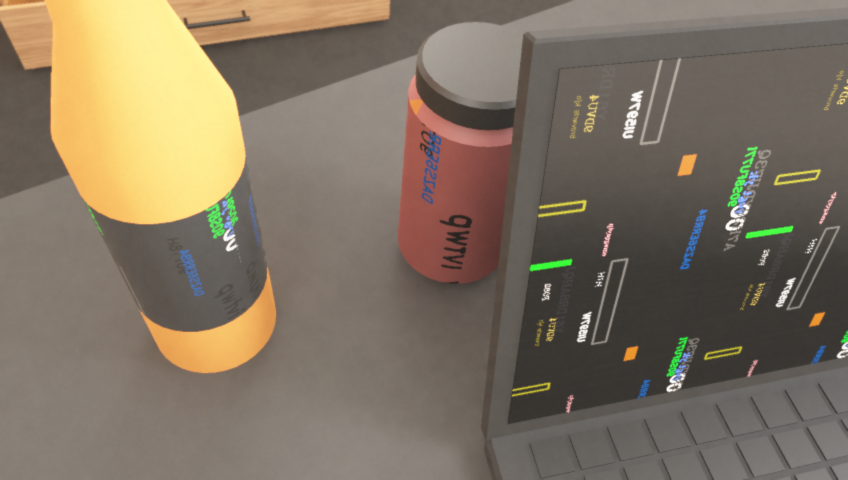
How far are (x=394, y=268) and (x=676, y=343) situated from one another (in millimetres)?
150

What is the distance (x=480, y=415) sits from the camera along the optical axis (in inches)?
12.34

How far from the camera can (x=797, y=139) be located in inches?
9.02

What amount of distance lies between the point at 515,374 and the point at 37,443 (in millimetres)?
212

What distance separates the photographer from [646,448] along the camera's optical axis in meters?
0.296

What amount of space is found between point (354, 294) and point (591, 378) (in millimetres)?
131

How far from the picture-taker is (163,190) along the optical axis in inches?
8.42

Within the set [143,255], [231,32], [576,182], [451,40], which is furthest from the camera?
[231,32]

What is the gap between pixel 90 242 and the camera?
35.6cm

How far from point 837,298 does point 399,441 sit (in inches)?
8.17

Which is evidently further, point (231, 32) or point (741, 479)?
point (231, 32)

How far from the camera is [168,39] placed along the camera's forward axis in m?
0.195

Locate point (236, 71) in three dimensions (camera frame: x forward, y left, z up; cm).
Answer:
(149.3, 42.7, 38.4)

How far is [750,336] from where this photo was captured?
0.966ft

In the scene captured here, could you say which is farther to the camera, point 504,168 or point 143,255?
point 504,168

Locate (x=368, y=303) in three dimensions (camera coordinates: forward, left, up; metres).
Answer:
(0.346, 0.029, -0.034)

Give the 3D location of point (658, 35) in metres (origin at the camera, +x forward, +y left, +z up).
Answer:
(0.192, -0.069, 0.060)

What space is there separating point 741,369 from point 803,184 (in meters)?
0.105

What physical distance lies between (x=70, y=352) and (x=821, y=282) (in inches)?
13.62

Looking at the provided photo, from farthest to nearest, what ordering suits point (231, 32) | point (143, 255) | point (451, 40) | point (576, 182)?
point (231, 32)
point (451, 40)
point (143, 255)
point (576, 182)

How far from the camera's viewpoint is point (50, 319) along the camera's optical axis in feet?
1.071

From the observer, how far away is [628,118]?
0.677 ft

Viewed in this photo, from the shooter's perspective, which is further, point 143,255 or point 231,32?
point 231,32
